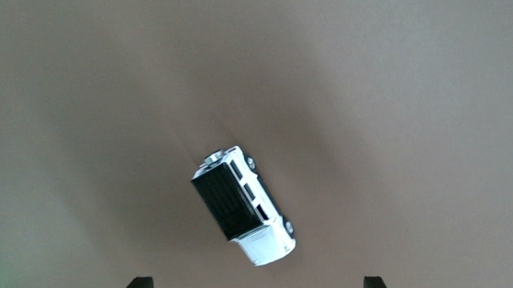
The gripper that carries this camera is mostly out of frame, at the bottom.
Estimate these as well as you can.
vertical gripper-frame offset to the white jeep toy at (227, 181)? Tell me briefly.
Just 0.7 in up.
How far should the end effector advance along its axis to be level with the white jeep toy at (227, 181)? Tell me briefly.
The white jeep toy at (227, 181) is 6.8 in ahead.
How far is the white jeep toy at (227, 181) laterally from where the fingertips are? Tell me briefly.
From here, 1.6 in left.
